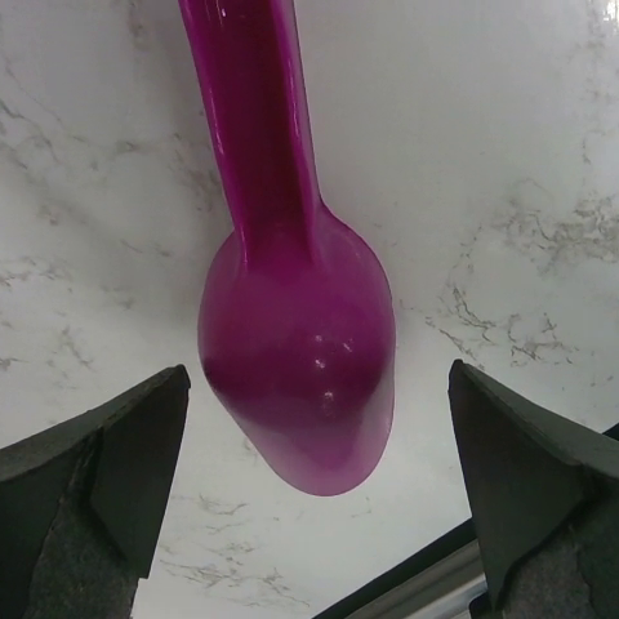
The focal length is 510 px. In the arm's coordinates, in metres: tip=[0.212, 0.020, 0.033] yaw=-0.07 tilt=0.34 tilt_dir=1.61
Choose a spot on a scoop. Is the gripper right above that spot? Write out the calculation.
Scoop: pixel (295, 325)
Spot straight below the gripper: (316, 374)
Offset right in the image ≈ -0.004 m
Offset up in the image ≈ 0.026 m
Image right, in the arm's axes = (cos(yaw), sin(yaw)) = (cos(-0.07), sin(-0.07)) = (0.998, -0.070)
Image up, in the arm's axes = (-sin(yaw), cos(yaw)) = (0.070, 0.998)
Move = offset right * image right + offset up * image up = -0.004 * (0.998, -0.070) + 0.026 * (0.070, 0.998) = (-0.002, 0.026) m
Goal = tip + move = (0.212, 0.020) + (-0.002, 0.026) = (0.210, 0.046) m
Distance to move = sqrt((-0.002)^2 + 0.026^2) = 0.026 m
Lined up (within 0.02 m)? 0.026 >= 0.02, so no
